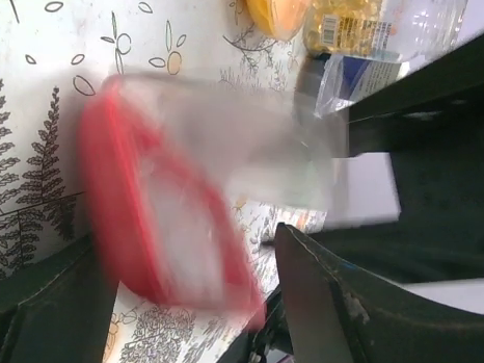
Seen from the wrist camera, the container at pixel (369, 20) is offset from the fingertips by 0.112 meters right.
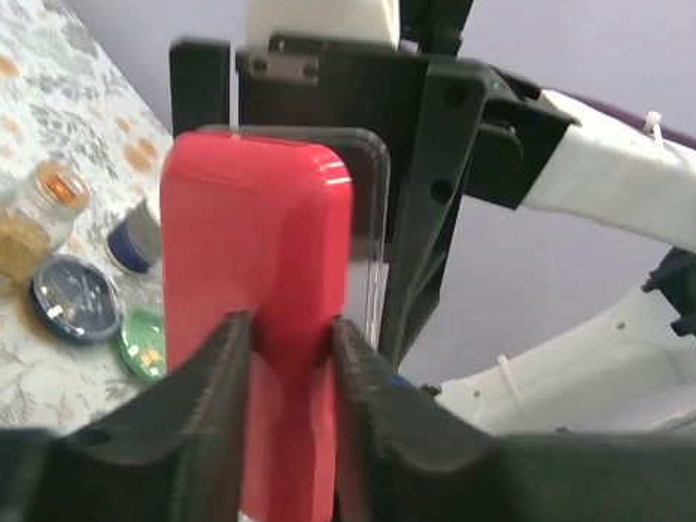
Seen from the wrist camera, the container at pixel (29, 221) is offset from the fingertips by 0.168 meters left.
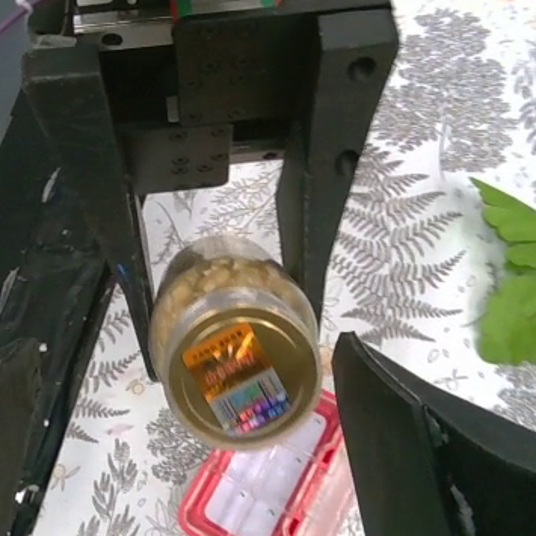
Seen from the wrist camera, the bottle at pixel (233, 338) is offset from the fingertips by 0.011 meters right.
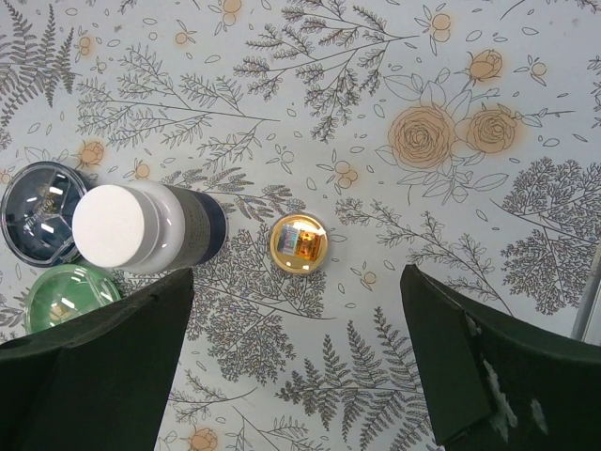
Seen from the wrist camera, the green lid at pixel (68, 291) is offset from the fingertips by 0.164 meters left.
